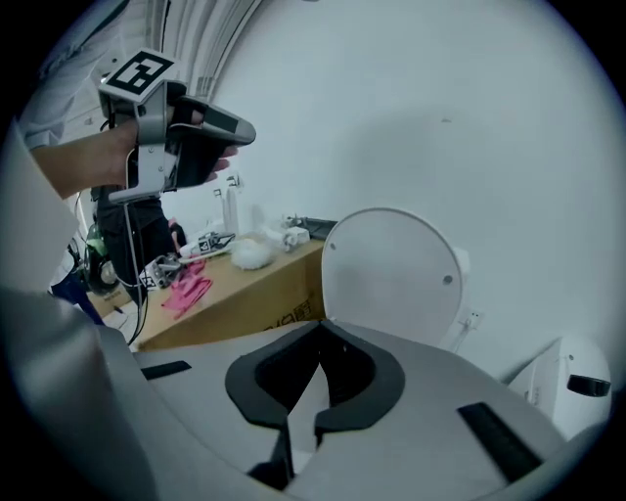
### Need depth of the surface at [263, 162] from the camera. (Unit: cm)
It's roughly 92 centimetres from the lens.

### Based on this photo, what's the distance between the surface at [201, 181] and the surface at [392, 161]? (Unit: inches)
About 19 inches, straight-line.

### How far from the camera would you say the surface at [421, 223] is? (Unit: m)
Approximately 0.23 metres.

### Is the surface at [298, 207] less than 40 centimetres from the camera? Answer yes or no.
No

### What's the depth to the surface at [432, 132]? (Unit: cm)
About 28 centimetres.

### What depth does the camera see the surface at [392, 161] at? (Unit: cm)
About 40 centimetres from the camera.

